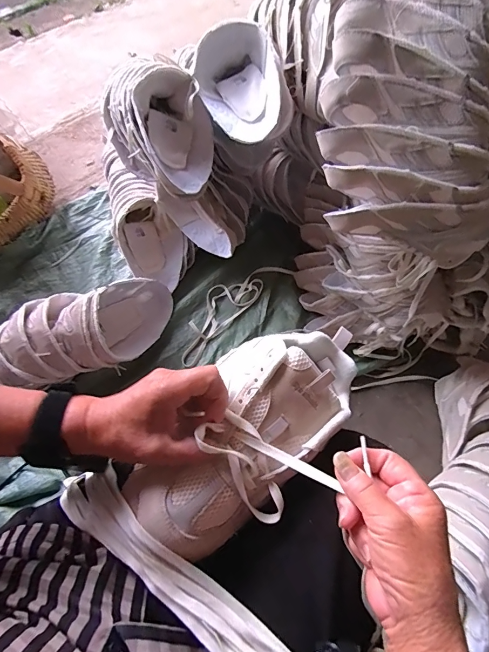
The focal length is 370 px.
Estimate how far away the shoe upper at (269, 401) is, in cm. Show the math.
Edge pixels: (346, 329), (146, 531)
Actual size ≈ 26.4 cm
Size in the image = √((346 − 146)² + (531 − 329)²) = 284 px
Depth = focal length × actual size / size in the image = 370 × 26.4 / 284 = 34.4 cm
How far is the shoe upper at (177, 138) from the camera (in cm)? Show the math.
Edge pixels: (151, 69), (203, 188)
Actual size ≈ 22.6 cm
Size in the image = √((203 − 151)² + (188 − 69)²) = 130 px
Depth = focal length × actual size / size in the image = 370 × 22.6 / 130 = 64.3 cm
